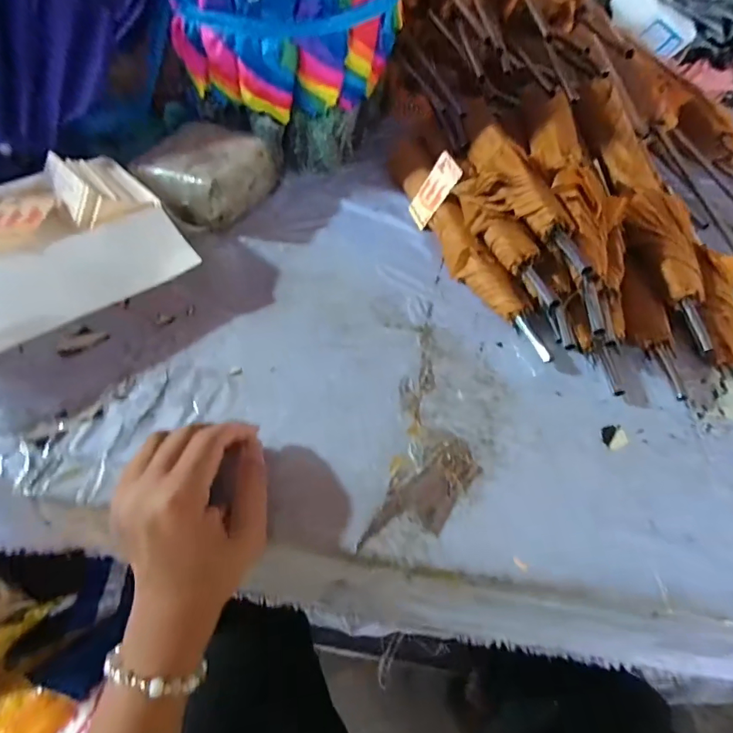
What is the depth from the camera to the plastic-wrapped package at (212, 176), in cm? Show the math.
Opposite edges: (165, 209), (258, 136)
True size across the line of sight ≈ 13.0 cm
Size in the image = sqrt((258 - 165)^2 + (209 - 136)^2) = 118 px
Focal length ≈ 430 px
Distance = focal length * true size / size in the image = 430 * 13.0 / 118 = 47.4 cm
